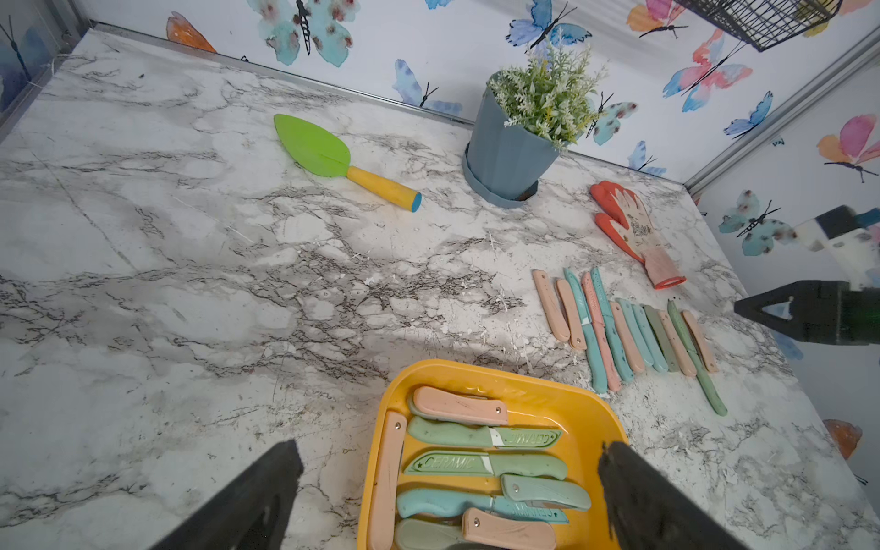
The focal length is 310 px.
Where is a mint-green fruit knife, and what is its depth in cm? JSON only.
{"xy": [432, 432], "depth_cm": 28.6}
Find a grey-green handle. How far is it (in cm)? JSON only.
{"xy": [536, 464], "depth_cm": 28.9}
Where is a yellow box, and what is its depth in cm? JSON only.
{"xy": [542, 404], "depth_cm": 31.6}
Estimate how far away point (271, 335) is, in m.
0.289
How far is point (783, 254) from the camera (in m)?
0.627
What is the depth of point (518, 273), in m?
0.433
